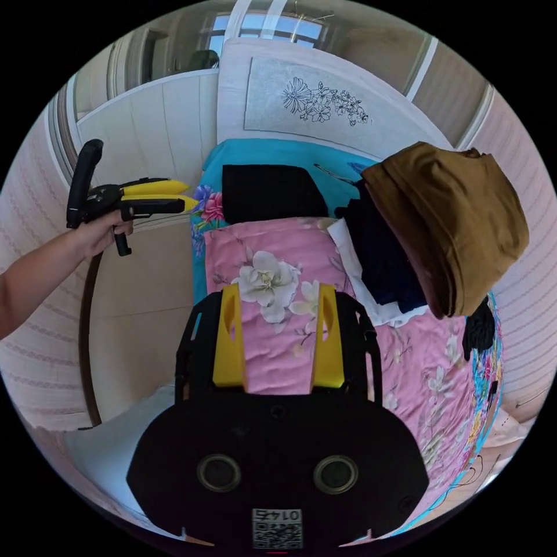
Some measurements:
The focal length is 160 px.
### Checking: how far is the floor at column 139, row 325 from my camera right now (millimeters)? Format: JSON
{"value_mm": 839}

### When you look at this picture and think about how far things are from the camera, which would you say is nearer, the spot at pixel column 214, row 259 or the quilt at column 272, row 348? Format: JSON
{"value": "quilt at column 272, row 348"}

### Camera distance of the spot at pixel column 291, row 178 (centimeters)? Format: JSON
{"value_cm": 49.6}

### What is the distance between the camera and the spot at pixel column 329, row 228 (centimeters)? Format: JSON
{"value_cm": 36.4}

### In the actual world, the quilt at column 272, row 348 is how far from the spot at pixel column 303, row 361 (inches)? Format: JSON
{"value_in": 2.5}

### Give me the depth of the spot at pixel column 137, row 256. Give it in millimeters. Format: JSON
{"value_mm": 983}

